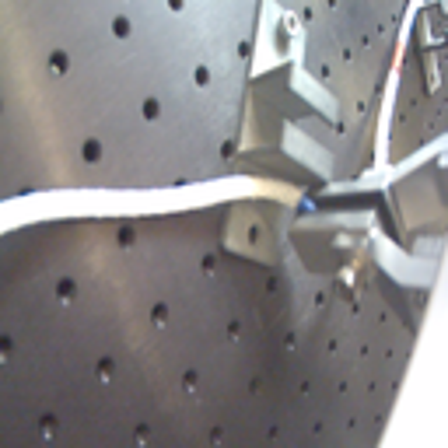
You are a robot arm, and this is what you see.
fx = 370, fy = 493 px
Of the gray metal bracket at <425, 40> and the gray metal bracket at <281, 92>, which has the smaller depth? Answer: gray metal bracket at <281, 92>
